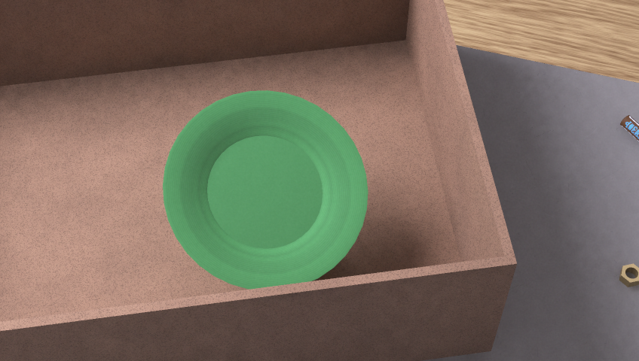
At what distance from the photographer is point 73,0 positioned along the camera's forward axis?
1141 millimetres

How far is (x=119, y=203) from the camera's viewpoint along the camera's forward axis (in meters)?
1.15

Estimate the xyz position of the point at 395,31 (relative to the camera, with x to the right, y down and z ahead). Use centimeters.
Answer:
(8.6, -16.8, 125.6)

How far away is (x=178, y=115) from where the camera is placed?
3.975 ft

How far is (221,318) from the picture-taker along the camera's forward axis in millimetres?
922

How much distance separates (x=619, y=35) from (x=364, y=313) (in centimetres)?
151.9

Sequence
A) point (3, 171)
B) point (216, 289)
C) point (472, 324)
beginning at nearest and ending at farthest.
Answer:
point (472, 324)
point (216, 289)
point (3, 171)

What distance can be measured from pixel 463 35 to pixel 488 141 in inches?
44.73

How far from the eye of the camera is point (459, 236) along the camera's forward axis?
1.10 meters

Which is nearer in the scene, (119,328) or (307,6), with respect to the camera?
(119,328)

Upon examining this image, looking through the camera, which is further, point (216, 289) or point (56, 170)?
point (56, 170)

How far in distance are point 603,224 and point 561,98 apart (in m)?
0.16

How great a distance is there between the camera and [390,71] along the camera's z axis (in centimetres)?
124.5

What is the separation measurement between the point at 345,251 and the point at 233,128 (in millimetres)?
157

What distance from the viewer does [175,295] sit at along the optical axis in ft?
3.58

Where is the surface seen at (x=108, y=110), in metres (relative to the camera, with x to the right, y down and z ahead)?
(-0.231, -0.076, 1.215)

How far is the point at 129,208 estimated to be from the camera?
1145 millimetres
